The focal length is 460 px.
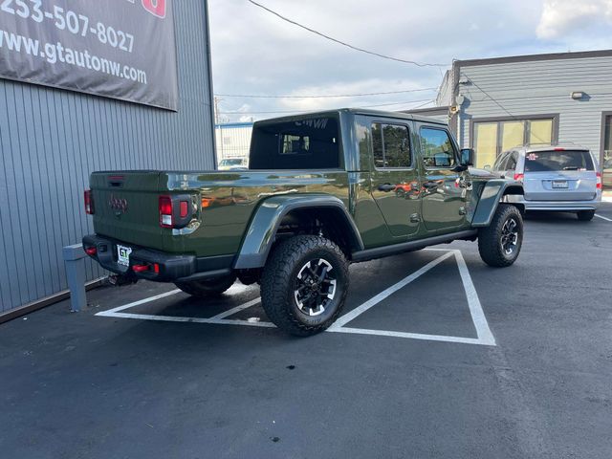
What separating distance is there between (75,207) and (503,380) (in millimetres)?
4898

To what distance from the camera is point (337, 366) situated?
3422 millimetres

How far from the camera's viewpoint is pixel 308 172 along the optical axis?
12.9ft

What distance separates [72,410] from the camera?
2922mm

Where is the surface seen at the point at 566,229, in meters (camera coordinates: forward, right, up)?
(9.30, 5.28, -0.01)

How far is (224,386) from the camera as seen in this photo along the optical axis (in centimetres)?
318

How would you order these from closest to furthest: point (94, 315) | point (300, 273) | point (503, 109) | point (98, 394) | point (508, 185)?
point (98, 394) → point (300, 273) → point (94, 315) → point (508, 185) → point (503, 109)

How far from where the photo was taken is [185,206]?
3.18 m

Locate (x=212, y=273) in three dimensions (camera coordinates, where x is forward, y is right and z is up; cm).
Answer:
(344, -70, -33)

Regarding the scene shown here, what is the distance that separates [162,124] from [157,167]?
2.19 ft

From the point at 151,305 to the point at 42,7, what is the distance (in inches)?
132

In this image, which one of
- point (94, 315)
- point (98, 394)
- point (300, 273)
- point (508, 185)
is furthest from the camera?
point (508, 185)

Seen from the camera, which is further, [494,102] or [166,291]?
[494,102]

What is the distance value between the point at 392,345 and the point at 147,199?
2.25 metres

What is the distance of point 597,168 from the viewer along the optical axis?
9.65 metres

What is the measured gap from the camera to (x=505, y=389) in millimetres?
3012

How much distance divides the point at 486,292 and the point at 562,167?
5979 mm

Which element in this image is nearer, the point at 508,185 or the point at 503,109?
the point at 508,185

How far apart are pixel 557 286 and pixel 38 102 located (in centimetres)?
620

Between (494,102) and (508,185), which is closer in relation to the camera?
(508,185)

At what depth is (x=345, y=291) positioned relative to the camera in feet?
13.7

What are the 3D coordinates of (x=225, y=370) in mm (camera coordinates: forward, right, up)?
(3422, -602, -1050)

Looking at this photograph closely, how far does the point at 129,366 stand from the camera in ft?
11.6
